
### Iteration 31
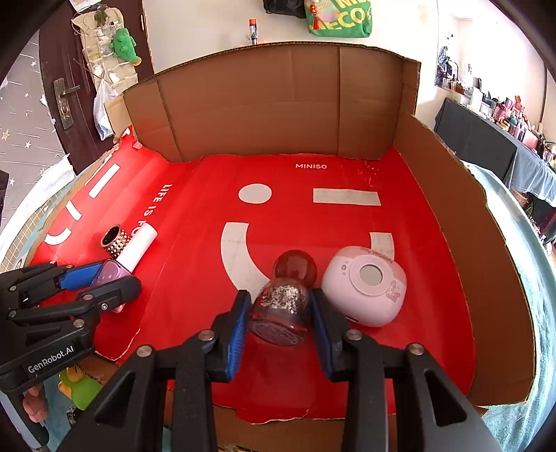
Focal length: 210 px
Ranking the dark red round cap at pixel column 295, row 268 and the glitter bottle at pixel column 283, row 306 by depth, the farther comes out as the dark red round cap.
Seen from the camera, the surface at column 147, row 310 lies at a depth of 13 cm.

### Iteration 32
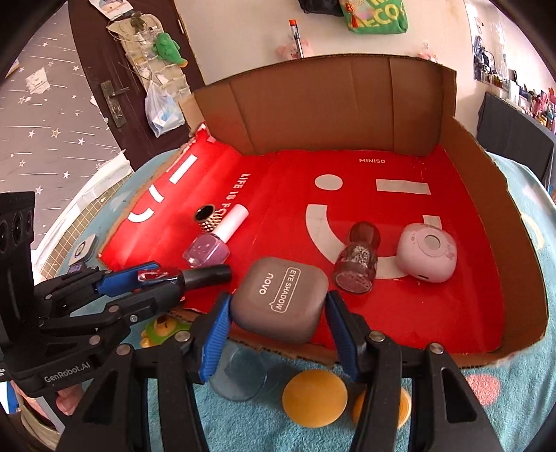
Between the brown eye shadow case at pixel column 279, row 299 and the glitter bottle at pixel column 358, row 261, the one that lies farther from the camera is the glitter bottle.

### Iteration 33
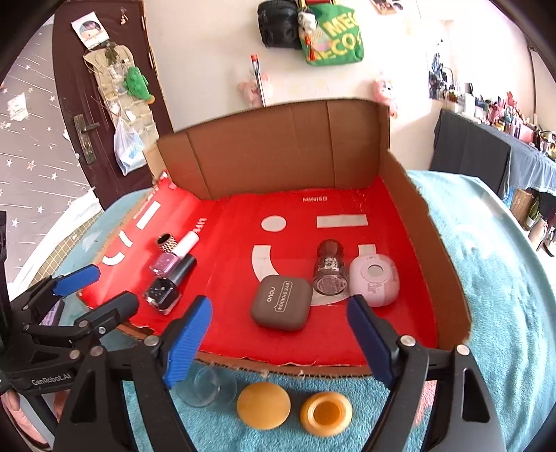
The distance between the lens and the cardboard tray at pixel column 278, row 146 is 28 cm.
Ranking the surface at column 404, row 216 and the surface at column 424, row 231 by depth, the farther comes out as the surface at column 404, row 216.
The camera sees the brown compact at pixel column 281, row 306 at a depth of 17 cm.

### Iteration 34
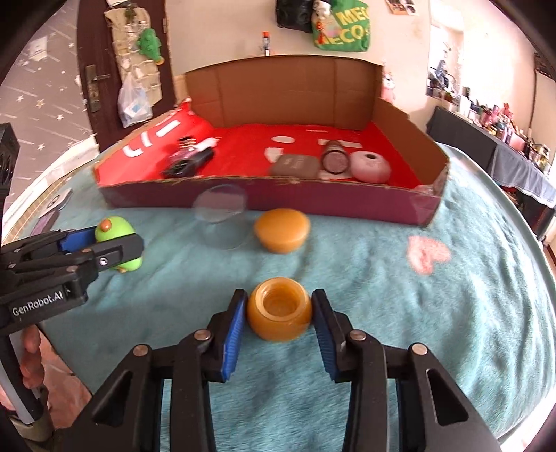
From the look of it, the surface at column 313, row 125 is 34 cm from the camera.
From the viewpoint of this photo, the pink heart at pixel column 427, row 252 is 15 cm away.
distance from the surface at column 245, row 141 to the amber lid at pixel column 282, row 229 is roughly 22 cm
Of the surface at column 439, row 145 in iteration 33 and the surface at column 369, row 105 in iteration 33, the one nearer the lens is the surface at column 369, row 105 in iteration 33.
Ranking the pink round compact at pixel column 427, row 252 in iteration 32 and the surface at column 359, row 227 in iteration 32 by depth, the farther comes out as the surface at column 359, row 227 in iteration 32.
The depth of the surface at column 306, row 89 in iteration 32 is 22 cm.
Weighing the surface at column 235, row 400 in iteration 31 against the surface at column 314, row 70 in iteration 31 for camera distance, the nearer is the surface at column 235, row 400 in iteration 31.
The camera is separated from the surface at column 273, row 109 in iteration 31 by 20 cm.
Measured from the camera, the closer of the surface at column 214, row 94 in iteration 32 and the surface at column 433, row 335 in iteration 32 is the surface at column 433, row 335 in iteration 32.
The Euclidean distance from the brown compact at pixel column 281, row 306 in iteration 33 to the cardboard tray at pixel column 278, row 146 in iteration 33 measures 22 cm.
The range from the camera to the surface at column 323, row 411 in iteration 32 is 9 cm.
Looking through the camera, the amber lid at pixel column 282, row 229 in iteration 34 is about 15 cm away.
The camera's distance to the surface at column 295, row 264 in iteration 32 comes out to 12 cm.
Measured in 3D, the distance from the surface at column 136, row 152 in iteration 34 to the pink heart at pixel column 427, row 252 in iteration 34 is 37 cm.
